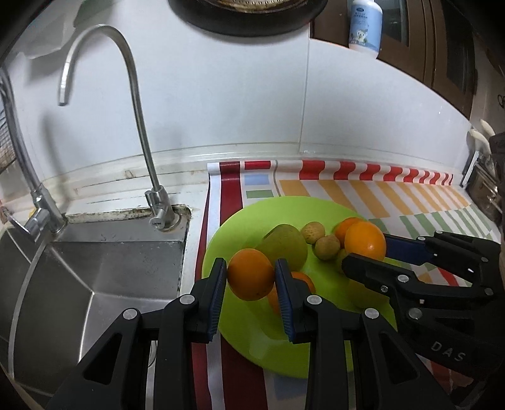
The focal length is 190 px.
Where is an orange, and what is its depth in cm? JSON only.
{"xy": [250, 273], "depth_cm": 11.4}
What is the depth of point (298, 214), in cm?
24.8
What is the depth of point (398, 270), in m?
0.084
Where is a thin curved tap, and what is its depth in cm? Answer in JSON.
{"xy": [140, 129], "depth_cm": 17.6}
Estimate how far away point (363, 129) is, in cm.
29.6
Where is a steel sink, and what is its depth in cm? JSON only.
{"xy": [94, 271], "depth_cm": 20.5}
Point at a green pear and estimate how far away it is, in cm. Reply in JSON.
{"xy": [285, 244], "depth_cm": 16.5}
